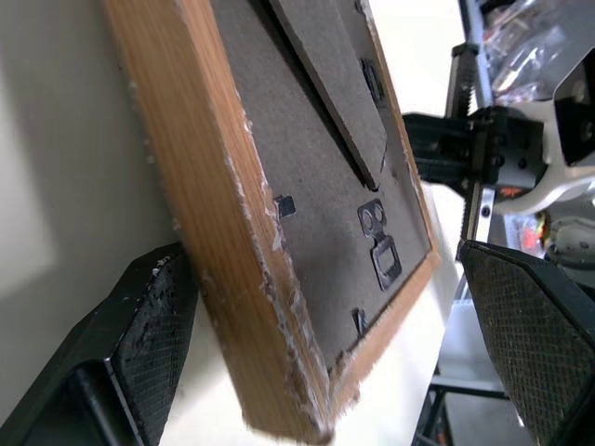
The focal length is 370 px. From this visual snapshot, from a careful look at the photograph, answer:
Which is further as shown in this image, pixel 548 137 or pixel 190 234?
pixel 548 137

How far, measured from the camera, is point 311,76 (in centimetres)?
10.8

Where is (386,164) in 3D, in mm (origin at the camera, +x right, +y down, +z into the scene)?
(37, -25, 152)

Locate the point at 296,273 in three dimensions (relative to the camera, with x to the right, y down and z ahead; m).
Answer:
(0.000, 0.011, 0.081)

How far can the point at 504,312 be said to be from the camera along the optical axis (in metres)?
0.08

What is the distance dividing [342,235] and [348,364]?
3.6cm

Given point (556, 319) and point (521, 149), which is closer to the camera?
point (556, 319)

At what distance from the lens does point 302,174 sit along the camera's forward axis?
0.10 meters

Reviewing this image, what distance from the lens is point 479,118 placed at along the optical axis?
192mm

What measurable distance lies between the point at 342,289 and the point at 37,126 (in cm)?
8.2

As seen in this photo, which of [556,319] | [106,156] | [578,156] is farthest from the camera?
[578,156]

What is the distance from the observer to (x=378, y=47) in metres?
0.17

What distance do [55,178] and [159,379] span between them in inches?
1.91

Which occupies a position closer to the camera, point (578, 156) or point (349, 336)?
point (349, 336)

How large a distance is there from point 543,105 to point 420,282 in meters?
0.11

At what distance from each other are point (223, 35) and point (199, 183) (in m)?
0.03

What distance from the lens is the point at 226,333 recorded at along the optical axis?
8.1cm

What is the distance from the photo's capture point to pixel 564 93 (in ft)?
0.56

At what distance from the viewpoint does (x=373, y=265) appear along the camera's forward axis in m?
0.12

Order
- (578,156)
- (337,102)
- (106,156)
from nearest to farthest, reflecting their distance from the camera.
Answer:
(106,156), (337,102), (578,156)

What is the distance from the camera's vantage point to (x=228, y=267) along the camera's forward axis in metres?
0.07

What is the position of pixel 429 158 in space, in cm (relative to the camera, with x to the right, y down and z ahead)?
(7.0, -3.5, 19.5)

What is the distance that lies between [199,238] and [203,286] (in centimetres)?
1.1
